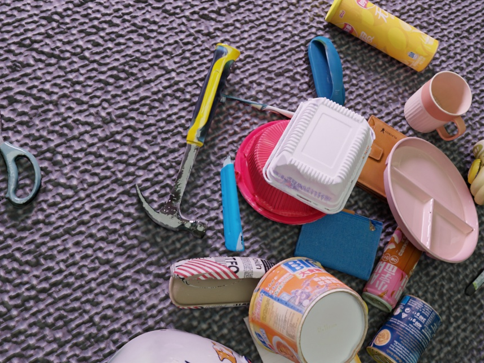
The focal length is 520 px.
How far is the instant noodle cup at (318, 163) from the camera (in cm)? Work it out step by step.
Edge pixels: (344, 106), (297, 199)
Actual size across the line of sight ≈ 16.1 cm
Apparent size = √((344 − 297)² + (199 − 106)²) = 104 px
Depth = focal length × actual size / apparent size = 520 × 16.1 / 104 = 80.5 cm
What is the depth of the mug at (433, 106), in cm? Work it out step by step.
Edge pixels: (443, 71), (444, 140)
Actual size across the line of sight ≈ 12.7 cm
Apparent size = √((444 − 443)² + (140 − 71)²) = 69 px
Depth = focal length × actual size / apparent size = 520 × 12.7 / 69 = 95.7 cm
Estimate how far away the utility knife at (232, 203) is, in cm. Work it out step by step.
Edge pixels: (227, 155), (237, 251)
Actual size across the line of sight ≈ 15.6 cm
Apparent size = √((237 − 227)² + (251 − 155)²) = 97 px
Depth = focal length × actual size / apparent size = 520 × 15.6 / 97 = 83.6 cm
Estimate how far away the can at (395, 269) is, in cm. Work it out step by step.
Edge pixels: (409, 241), (374, 306)
Actual size across the line of sight ≈ 12.4 cm
Apparent size = √((409 − 374)² + (306 − 241)²) = 74 px
Depth = focal length × actual size / apparent size = 520 × 12.4 / 74 = 87.1 cm
